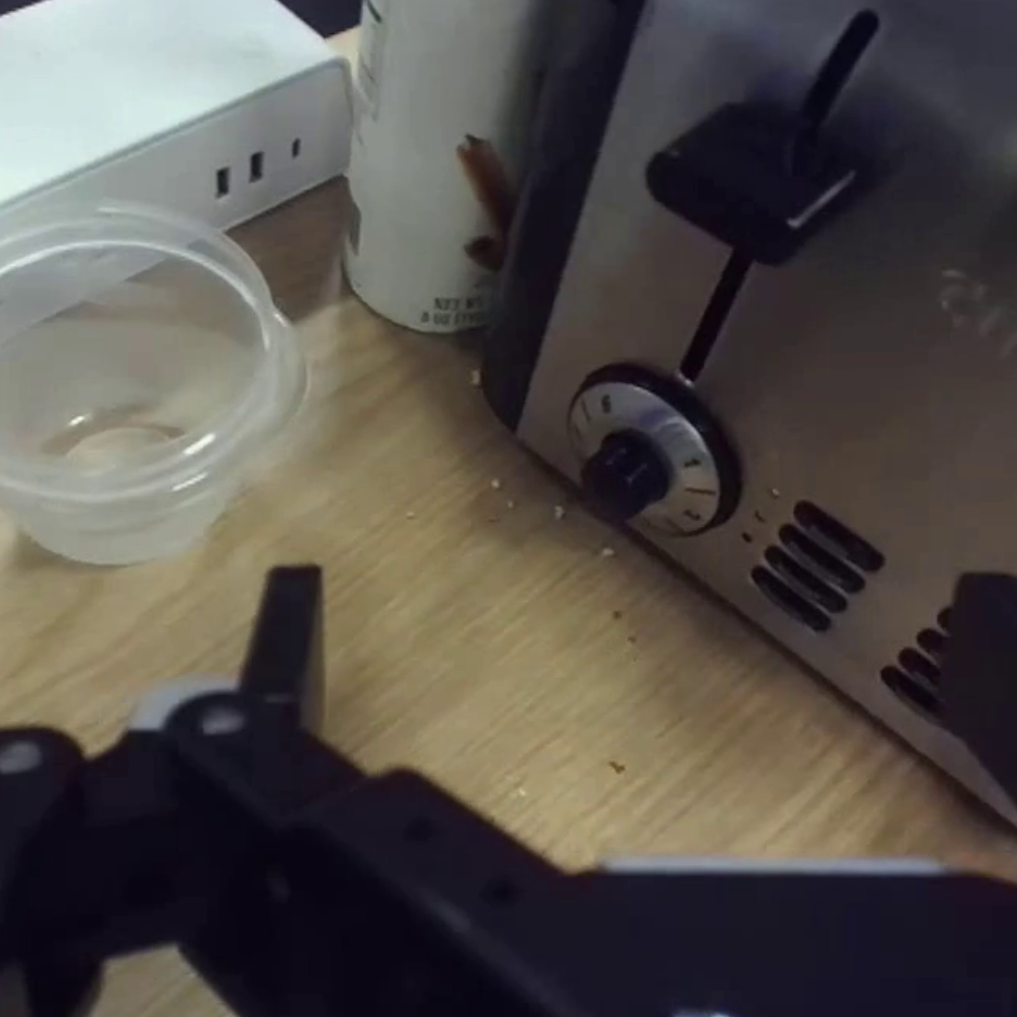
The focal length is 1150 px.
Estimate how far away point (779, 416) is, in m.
0.262
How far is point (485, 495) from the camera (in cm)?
33.9
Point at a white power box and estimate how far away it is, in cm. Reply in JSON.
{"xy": [154, 94], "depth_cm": 34.7}
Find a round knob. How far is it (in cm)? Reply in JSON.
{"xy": [626, 477], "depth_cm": 28.5}
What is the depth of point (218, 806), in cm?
10.4
